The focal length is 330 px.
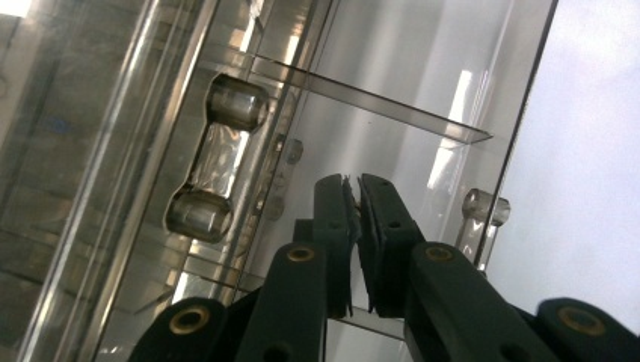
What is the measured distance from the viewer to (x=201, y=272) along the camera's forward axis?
149mm

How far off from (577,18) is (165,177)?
19.7 centimetres

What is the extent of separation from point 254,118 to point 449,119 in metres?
0.12

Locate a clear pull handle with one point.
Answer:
(218,162)

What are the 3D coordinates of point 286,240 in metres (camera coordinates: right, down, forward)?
(-0.016, 0.027, 0.151)

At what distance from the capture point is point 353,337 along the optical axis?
151 mm

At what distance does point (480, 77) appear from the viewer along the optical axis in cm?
15.6

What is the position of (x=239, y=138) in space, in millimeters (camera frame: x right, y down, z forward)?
(-17, -9, 70)

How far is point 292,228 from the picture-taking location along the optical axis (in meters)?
0.15

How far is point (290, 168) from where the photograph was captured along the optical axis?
0.504ft

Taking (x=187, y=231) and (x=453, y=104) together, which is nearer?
(x=187, y=231)

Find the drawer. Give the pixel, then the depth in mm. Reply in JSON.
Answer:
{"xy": [378, 97], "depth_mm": 156}

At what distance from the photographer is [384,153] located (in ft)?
0.51

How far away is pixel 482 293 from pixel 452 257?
11 mm

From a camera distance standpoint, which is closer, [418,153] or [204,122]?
[204,122]

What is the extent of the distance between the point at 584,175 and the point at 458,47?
0.09m

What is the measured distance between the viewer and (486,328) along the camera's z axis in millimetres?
51

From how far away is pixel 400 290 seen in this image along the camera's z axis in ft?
0.26
